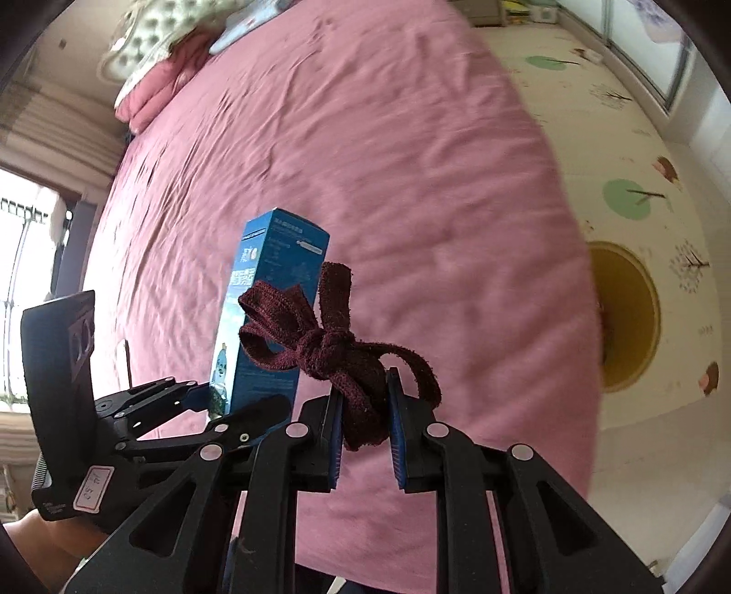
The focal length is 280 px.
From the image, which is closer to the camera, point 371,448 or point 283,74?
point 371,448

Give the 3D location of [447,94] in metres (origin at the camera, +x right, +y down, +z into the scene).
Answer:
(0.108, -0.275, 0.275)

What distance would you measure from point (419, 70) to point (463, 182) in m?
0.225

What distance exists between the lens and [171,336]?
0.410 m

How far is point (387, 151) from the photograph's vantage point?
29.1 cm

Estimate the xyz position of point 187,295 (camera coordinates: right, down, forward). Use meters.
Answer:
(-0.294, -0.019, 0.402)

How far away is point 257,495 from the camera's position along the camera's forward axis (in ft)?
0.164

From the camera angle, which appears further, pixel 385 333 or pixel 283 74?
pixel 283 74

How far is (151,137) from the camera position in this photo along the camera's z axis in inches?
34.02

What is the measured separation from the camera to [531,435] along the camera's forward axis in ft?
0.608

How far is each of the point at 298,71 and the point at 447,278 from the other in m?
0.523

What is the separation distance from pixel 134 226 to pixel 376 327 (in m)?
0.848

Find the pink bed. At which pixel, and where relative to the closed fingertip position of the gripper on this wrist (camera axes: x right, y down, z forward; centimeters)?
(388, 160), offset (2.7, -20.3, 15.9)

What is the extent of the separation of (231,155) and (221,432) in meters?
0.497

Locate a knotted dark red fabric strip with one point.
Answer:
(329, 347)

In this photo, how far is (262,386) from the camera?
6.34 inches

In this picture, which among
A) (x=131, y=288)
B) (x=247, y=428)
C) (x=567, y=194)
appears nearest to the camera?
(x=247, y=428)

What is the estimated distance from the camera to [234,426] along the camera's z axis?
0.133 metres

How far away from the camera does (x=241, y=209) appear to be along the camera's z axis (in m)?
0.378

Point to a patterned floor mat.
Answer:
(648,183)
